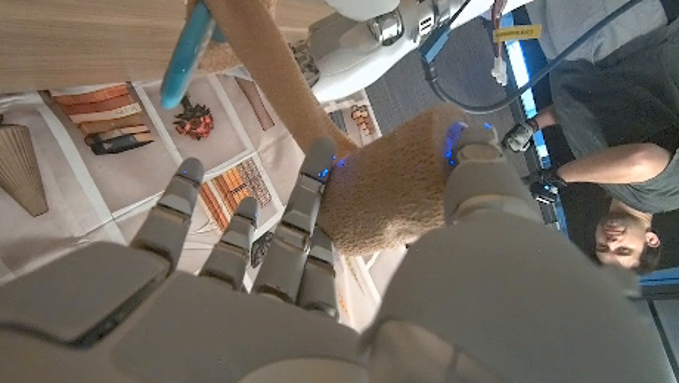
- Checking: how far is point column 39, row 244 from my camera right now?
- The depth is 41.5 cm.
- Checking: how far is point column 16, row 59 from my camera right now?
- The depth is 37.6 cm.
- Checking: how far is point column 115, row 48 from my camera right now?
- The depth is 46.2 cm.
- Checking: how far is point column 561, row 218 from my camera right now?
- The depth is 194.6 cm.
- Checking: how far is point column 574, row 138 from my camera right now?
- The depth is 147.4 cm.
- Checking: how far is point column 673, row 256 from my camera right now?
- The depth is 172.7 cm.
